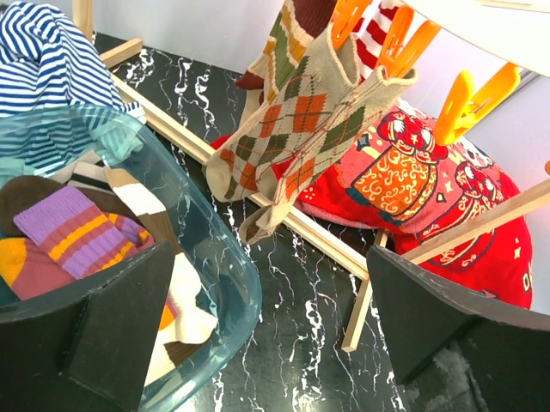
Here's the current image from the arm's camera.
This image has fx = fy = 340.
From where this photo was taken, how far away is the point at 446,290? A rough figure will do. 0.09 meters.
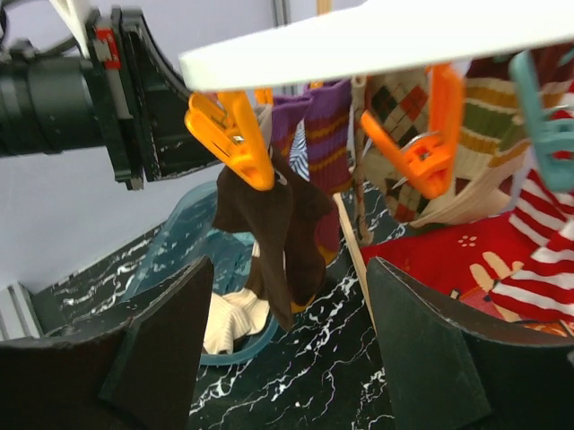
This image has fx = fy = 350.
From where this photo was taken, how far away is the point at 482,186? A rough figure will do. 0.44 meters.
